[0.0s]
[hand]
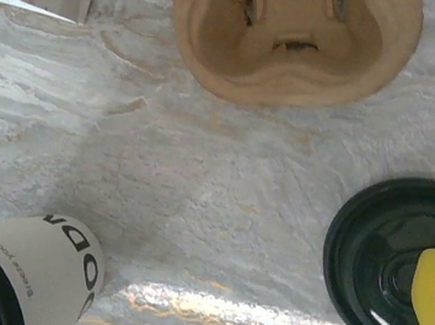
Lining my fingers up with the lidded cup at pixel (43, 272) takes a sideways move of 60 mm left.
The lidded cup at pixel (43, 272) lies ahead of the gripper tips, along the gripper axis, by 94 mm.
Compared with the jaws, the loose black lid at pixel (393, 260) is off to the right.
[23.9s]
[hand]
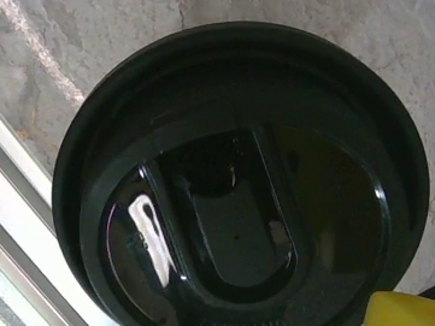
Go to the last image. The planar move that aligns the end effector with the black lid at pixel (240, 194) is 17 mm right and 21 mm up.
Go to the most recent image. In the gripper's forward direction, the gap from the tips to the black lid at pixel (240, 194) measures 12 mm.
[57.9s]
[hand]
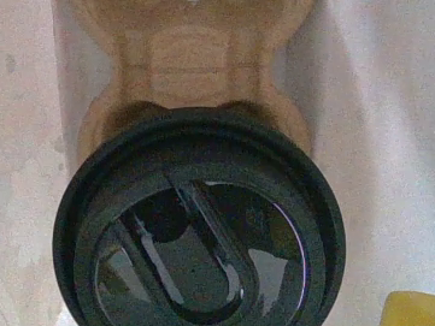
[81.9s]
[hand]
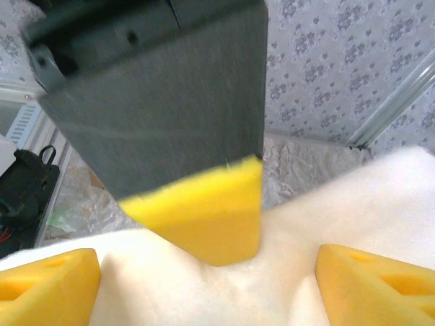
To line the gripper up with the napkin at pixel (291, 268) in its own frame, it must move 3 mm down.
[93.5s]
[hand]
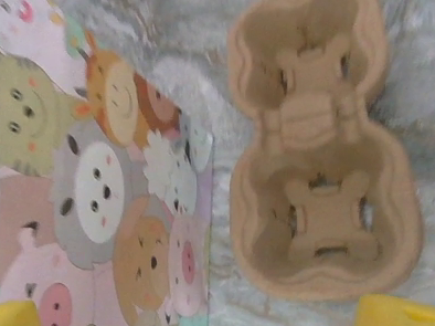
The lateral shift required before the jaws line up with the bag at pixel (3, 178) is 74 mm left.
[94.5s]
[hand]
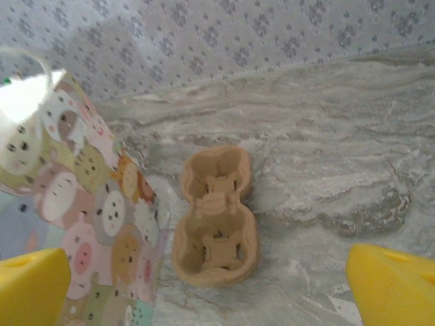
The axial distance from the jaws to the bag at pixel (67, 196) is 136 mm.
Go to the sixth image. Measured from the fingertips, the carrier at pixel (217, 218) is 287 mm away.
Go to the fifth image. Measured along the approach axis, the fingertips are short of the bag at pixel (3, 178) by 78 mm.
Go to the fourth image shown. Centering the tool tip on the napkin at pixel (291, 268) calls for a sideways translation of 28 mm right.
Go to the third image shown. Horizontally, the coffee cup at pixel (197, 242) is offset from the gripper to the right.
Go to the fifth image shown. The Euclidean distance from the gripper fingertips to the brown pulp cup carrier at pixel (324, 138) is 193 mm.
